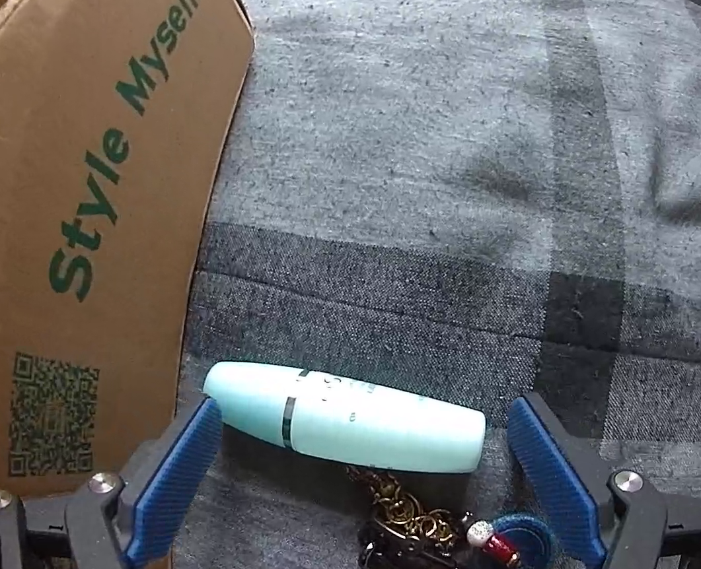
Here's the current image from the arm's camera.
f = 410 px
farther from lens, the bottle near (x=348, y=424) or the grey plaid bedspread near (x=507, y=125) = The grey plaid bedspread.
depth reading for pixel (x=172, y=409) = 5.3 inches.
pixel (x=366, y=175) observed depth = 6.0 inches.
pixel (x=473, y=379) camera depth = 4.8 inches.
straight-line distance the bottle near (x=348, y=424) to the grey plaid bedspread near (x=507, y=125) = 5.1 inches.
pixel (x=94, y=255) z distance from camera = 3.9 inches.
pixel (x=88, y=199) distance from viewpoint = 3.8 inches.
pixel (x=196, y=67) z-depth = 5.5 inches.
